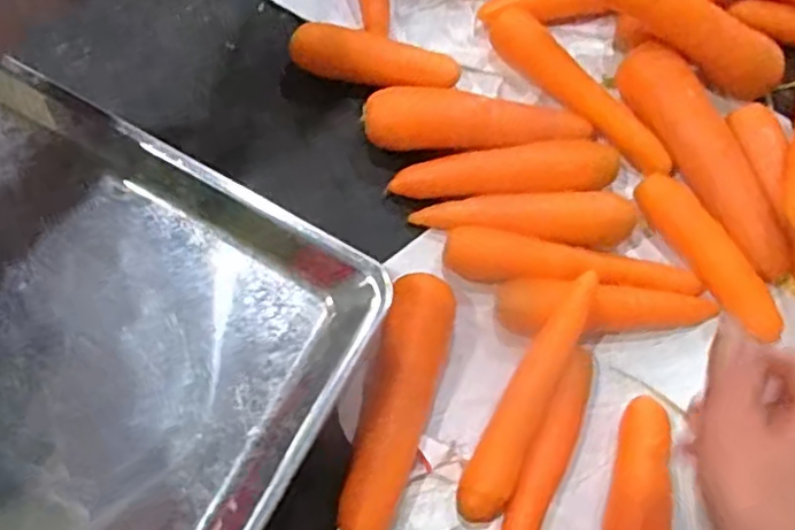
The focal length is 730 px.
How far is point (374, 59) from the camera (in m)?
0.502
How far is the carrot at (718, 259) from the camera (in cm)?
47.5
